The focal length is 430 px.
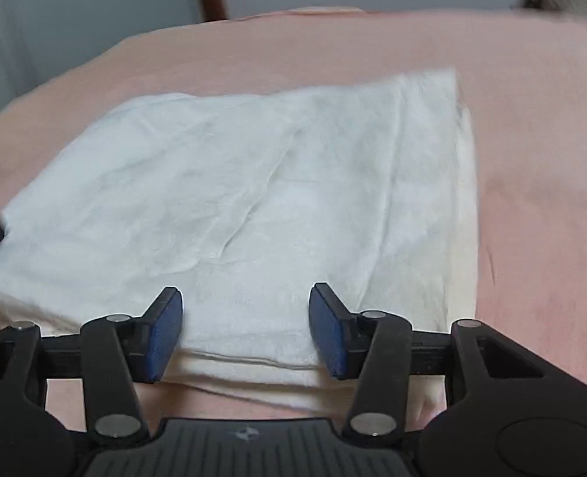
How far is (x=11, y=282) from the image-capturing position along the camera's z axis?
17.7 centimetres

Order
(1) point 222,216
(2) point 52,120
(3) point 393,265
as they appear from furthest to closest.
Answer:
1. (2) point 52,120
2. (1) point 222,216
3. (3) point 393,265

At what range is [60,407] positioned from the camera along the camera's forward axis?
172mm

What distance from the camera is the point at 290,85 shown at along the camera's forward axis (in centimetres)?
42.7

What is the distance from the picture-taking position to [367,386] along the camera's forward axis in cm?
7.3

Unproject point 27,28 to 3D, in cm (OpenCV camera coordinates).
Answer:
(-62.6, -49.1, 79.7)

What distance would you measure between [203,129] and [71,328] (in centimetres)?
18.2

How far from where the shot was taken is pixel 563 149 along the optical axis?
27.8cm

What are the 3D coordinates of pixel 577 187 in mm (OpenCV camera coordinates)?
(193, -29, 246)

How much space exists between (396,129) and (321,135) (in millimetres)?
43

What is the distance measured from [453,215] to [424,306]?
1.95 inches

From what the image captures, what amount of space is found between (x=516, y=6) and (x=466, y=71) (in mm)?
950

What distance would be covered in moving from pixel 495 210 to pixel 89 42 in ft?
3.679

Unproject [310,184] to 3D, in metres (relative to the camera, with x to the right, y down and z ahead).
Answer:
(0.008, -0.026, 0.209)

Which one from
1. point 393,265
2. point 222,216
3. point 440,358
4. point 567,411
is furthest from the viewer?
point 222,216

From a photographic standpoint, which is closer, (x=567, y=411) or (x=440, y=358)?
(x=567, y=411)

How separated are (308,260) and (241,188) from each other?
0.063 metres

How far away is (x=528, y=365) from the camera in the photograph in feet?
0.251

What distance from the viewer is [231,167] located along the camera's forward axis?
22.9cm

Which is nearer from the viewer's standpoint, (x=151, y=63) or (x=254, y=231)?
(x=254, y=231)

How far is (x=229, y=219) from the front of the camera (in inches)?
7.79

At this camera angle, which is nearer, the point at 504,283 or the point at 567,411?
the point at 567,411

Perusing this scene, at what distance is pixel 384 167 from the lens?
20.6 cm
